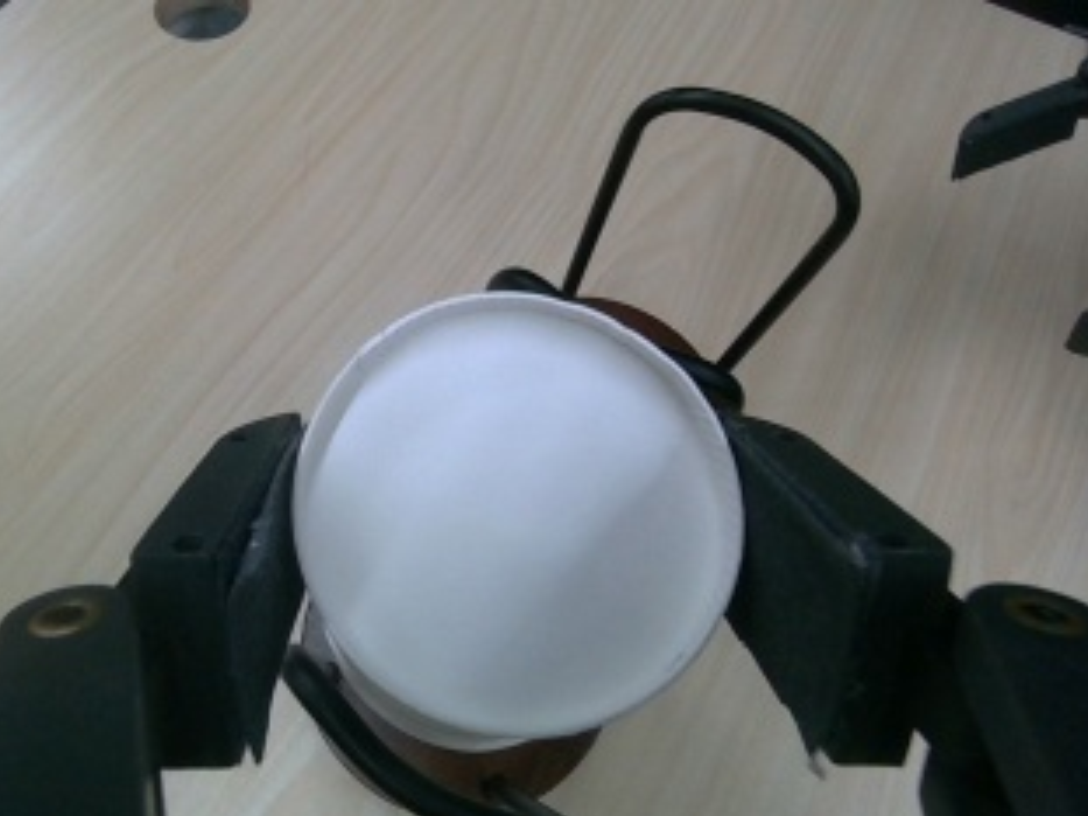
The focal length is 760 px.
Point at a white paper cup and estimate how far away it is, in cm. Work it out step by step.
Position in the image: (519, 506)
Opposite edges: (464, 301), (572, 732)
Size in the image = sqrt((572 - 464)^2 + (732 - 301)^2) = 444 px
True size: about 5.0 cm
Depth = focal length * true size / size in the image = 760 * 5.0 / 444 = 8.6 cm
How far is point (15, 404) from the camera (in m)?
0.297
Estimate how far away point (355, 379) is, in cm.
8.9
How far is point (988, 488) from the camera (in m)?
0.302
